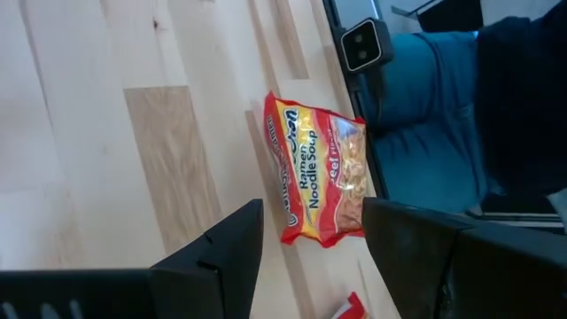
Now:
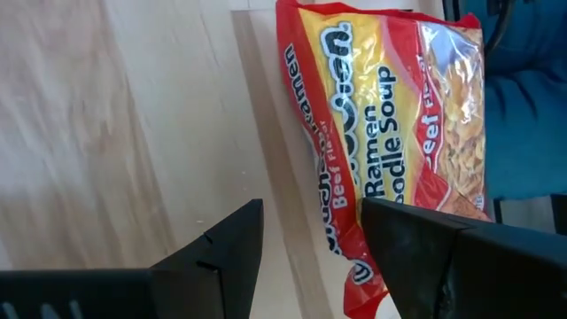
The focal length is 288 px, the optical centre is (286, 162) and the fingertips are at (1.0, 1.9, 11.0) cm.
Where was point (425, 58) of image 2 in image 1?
[333, 131]
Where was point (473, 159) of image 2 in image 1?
[359, 187]
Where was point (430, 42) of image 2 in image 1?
[336, 125]
